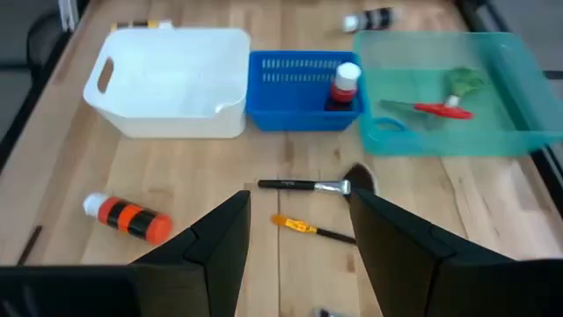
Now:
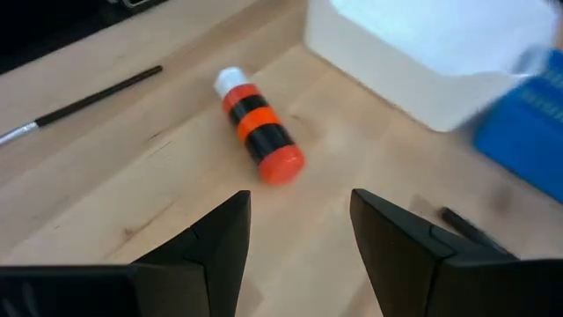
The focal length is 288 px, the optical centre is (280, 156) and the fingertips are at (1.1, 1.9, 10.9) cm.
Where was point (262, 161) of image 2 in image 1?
[146, 236]
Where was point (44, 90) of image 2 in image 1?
out of view
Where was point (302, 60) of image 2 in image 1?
[130, 148]
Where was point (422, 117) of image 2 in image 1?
[222, 136]
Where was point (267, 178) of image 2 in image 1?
[156, 242]
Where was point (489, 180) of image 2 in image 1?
[278, 144]
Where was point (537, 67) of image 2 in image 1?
[245, 90]
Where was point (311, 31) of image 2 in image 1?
[122, 130]
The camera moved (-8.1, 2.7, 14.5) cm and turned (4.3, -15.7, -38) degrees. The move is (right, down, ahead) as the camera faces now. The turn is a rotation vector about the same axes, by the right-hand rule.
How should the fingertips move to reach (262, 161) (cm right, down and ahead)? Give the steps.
Same point in image 1: (146, 236)
Lens distortion: small
With the camera's turn undone = (146, 236) rotated by (-4.3, 15.7, 38) degrees = (202, 181)
Shift in x = 202 − 262 = -60 px
Pixels from centre = 202 − 280 = -78 px
Depth = (focal length × move right − pixels from centre × move ahead) ÷ shift = (288 × (-8.1) − (-78) × 14.5) ÷ (-60) = (-2332.8 − (-1131)) ÷ (-60) = -1201.8 ÷ (-60) = 20.0 cm
Right of the camera = (x − centre x) × depth ÷ focal length = (262 − 280) × 20.0 ÷ 288 = -1.2 cm
Down from the camera = (y − centre y) × depth ÷ focal length = (161 − 156) × 20.0 ÷ 288 = 0.3 cm
From the fingertips = (right, down, depth) − fingertips = (-1.2, 0.3, 20.0) − (1.1, 1.9, 10.9) = (-2.3, -1.6, 9.1) cm
Would the fingertips close on that exact spot? no
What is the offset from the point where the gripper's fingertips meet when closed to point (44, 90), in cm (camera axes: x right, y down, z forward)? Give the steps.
Same point in image 1: out of view, so can't triangulate
Depth by eye ≈ 23.3 cm
Right of the camera ≈ -19.4 cm
Down from the camera ≈ -5.4 cm
From the fingertips = (right, down, depth) − fingertips = (-19.4, -5.4, 23.3) − (1.1, 1.9, 10.9) = (-20.5, -7.3, 12.4) cm
Would the fingertips close on that exact spot? no
